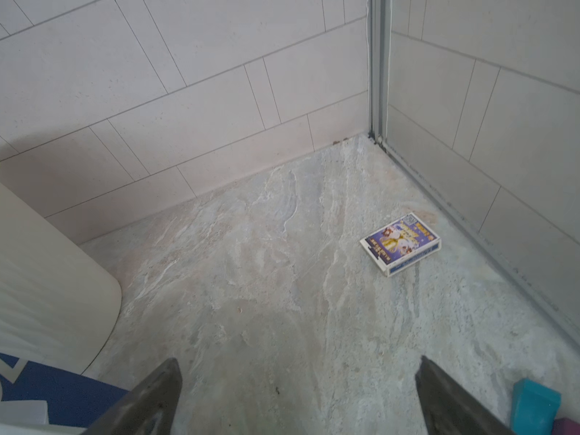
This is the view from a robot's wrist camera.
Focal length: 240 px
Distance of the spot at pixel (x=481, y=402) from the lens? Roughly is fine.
217 millimeters

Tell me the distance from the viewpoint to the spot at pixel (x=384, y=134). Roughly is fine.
525 millimeters

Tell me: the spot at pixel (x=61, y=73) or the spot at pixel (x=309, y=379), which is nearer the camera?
The spot at pixel (x=309, y=379)

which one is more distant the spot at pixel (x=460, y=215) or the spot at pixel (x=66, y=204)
The spot at pixel (x=66, y=204)

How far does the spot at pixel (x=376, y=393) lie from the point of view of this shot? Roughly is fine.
245 millimeters

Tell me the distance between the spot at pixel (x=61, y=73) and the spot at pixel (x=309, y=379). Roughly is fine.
562 millimeters

